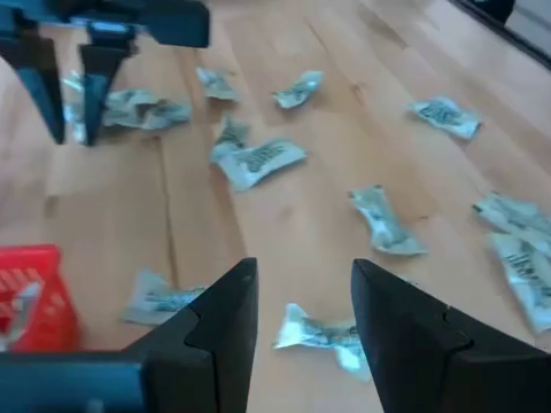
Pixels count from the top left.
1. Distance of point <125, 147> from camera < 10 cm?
no
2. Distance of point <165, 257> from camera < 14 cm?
no
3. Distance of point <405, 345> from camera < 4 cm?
no
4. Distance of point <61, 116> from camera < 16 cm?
no
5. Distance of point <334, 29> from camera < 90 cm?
yes
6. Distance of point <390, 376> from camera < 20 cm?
yes
